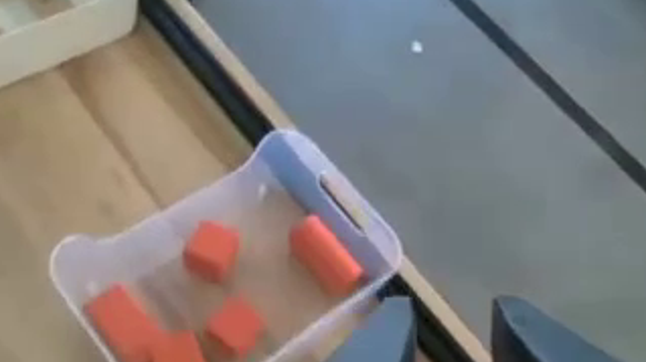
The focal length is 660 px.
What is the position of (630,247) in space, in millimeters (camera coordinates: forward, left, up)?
(1797, -883, -190)

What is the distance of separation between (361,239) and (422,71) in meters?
1.616

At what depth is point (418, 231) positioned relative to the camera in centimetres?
170.1

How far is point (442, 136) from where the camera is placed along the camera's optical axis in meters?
1.913

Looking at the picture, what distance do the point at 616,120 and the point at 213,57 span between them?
181.5cm

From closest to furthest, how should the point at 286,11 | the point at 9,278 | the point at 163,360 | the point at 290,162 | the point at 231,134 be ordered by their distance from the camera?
the point at 163,360 → the point at 9,278 → the point at 290,162 → the point at 231,134 → the point at 286,11

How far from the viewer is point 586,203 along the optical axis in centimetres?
186.8

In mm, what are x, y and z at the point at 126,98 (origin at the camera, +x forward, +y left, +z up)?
(600, 169, 72)

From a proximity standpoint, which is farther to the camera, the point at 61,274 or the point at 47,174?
the point at 47,174

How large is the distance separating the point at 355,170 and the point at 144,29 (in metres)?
1.167

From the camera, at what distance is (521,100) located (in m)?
2.070

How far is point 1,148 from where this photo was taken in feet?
1.795

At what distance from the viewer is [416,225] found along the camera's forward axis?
1.713 meters

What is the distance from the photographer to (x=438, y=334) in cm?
50.9

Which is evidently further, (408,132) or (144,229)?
(408,132)

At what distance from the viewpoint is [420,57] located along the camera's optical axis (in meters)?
2.091

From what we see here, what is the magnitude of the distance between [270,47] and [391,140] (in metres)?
0.462

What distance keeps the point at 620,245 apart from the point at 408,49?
887 mm

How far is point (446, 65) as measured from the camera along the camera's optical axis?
208.9 centimetres

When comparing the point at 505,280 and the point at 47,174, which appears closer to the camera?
the point at 47,174

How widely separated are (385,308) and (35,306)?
44.0cm

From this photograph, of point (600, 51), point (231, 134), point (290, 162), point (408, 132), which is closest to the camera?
point (290, 162)

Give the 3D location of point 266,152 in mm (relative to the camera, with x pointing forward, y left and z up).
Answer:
(542, 44, 23)
